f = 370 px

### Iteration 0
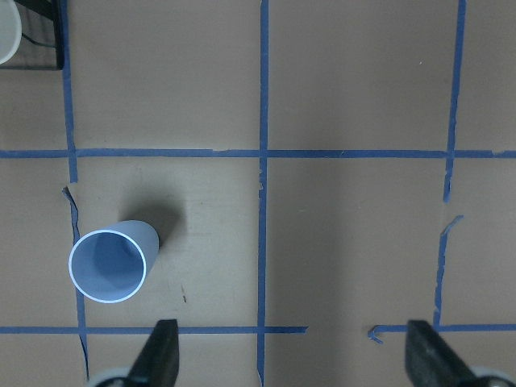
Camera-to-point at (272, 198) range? It's 48.2 centimetres away.

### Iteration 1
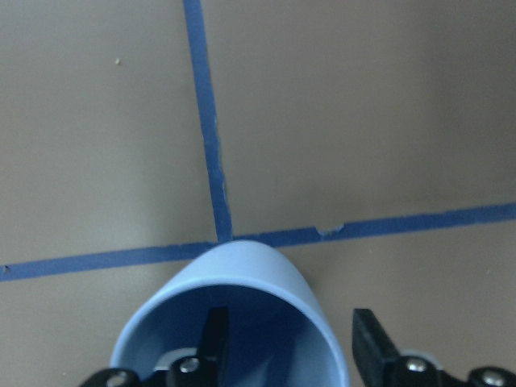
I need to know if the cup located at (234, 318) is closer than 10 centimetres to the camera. no
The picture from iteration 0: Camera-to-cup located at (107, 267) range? Its depth is about 44.3 centimetres.
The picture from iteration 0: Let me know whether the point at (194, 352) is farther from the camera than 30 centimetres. yes
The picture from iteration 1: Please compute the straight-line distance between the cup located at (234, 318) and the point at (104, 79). That's roughly 16.0 centimetres.
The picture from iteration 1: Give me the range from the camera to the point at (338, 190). The camera is 21.6 centimetres from the point at (338, 190).
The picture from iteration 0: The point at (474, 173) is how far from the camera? Close to 48.4 centimetres.
